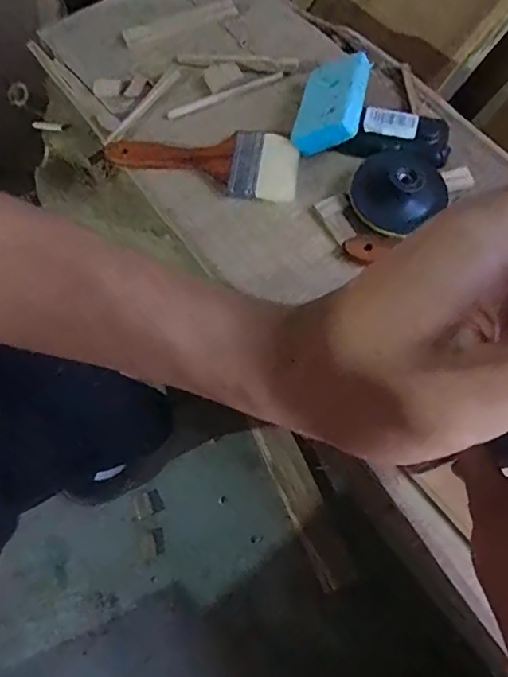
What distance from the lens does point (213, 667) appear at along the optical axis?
59.7cm

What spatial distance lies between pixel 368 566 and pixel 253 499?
6.34 inches

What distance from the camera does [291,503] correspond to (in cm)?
67.1

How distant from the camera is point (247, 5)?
0.597m

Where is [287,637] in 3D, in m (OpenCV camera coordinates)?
(0.039, 0.349, 0.610)

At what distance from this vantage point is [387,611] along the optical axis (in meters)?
0.601

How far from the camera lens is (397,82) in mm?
551

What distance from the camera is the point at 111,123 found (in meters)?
0.540

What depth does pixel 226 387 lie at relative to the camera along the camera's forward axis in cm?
17.8

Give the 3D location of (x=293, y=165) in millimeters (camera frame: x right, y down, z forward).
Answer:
(37, -161, 488)

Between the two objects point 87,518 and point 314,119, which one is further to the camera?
point 87,518

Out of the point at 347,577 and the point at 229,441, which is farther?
the point at 229,441

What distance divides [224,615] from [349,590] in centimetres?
15.1

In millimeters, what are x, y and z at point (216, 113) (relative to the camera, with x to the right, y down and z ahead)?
(-39, -235, 549)

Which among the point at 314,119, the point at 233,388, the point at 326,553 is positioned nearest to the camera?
the point at 233,388

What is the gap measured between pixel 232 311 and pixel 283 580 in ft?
1.790

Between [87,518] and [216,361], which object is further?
[87,518]

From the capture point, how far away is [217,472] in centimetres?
68.5

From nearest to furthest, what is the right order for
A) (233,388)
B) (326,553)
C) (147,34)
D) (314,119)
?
1. (233,388)
2. (314,119)
3. (147,34)
4. (326,553)

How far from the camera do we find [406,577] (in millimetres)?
614

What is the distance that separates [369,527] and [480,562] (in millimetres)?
419

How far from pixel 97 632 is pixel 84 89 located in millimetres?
600

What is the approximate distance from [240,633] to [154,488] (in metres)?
0.200
